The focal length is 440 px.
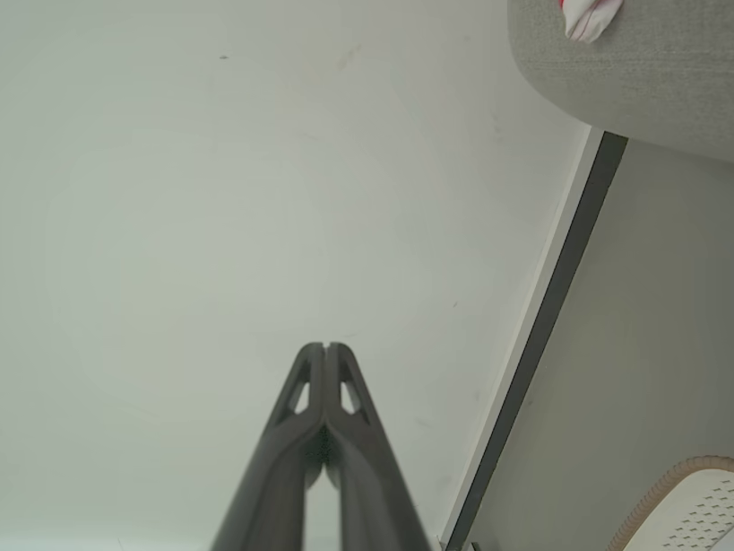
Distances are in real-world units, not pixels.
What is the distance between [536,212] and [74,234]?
0.722 meters

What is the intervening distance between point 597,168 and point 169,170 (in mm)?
638

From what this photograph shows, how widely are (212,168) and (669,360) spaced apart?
67.6 cm

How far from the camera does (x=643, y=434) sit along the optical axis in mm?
607

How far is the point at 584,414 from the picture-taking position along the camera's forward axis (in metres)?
0.725

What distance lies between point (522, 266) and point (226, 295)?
0.503m

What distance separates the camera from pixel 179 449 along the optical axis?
835 millimetres

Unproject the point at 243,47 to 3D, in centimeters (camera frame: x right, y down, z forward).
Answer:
(-16.0, -29.2, 58.0)

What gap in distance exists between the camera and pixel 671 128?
0.280 m

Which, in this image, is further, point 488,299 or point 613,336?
point 488,299

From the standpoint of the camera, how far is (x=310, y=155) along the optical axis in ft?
2.123

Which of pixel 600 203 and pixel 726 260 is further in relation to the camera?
pixel 600 203

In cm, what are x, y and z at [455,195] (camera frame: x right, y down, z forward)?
(13.3, -12.2, 70.3)

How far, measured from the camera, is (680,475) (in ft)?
1.243

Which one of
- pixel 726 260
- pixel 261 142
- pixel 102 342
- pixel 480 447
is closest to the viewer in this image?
pixel 726 260

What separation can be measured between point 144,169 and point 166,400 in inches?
16.74

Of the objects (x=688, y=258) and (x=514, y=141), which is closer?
(x=688, y=258)

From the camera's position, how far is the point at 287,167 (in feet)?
2.127

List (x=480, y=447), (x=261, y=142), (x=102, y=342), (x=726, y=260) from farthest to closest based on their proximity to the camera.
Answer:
(x=480, y=447), (x=102, y=342), (x=261, y=142), (x=726, y=260)

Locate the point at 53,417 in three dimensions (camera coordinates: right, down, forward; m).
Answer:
(-0.607, 0.270, 0.764)

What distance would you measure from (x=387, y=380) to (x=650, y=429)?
0.419m

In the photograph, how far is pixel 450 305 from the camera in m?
0.782

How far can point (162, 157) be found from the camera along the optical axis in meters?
0.619
